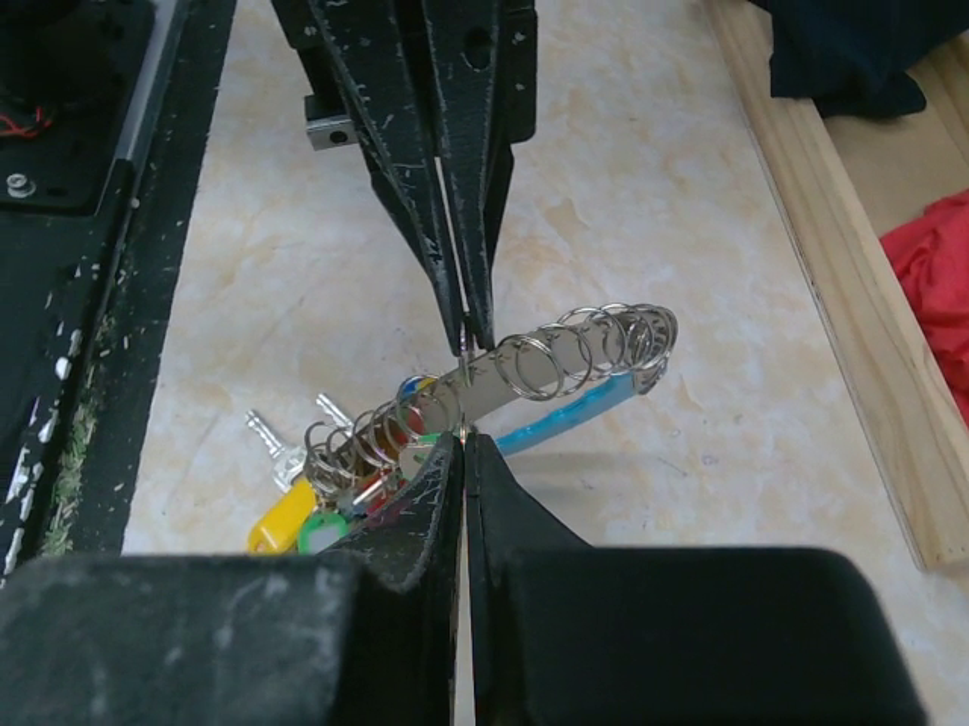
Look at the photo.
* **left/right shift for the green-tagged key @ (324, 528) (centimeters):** left 6.4
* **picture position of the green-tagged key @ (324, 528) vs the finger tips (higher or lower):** lower
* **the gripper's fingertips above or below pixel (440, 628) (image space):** above
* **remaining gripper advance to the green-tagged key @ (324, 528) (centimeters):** 3.0
